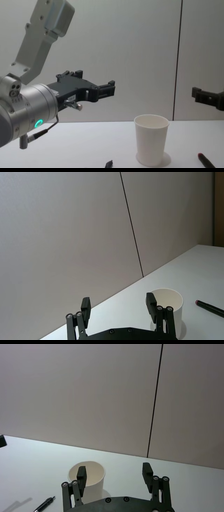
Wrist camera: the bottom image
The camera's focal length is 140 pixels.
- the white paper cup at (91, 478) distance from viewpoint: 14.8 in
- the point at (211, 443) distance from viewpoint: 18.9 in
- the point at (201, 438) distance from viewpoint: 19.0 in
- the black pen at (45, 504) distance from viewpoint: 14.6 in
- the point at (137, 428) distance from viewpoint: 21.0 in
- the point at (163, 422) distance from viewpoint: 19.6 in
